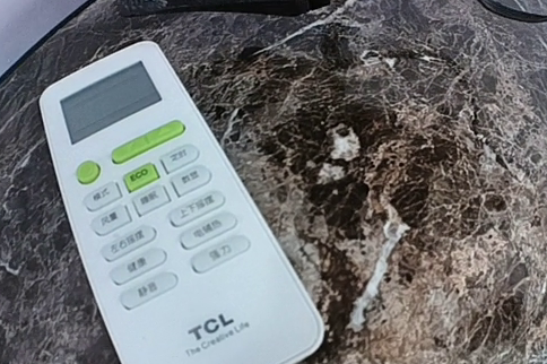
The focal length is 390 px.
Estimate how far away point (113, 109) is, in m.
0.131
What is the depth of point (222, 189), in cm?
11.7
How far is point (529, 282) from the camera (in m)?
0.120
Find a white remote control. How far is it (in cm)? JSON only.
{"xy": [209, 312], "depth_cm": 10.4}
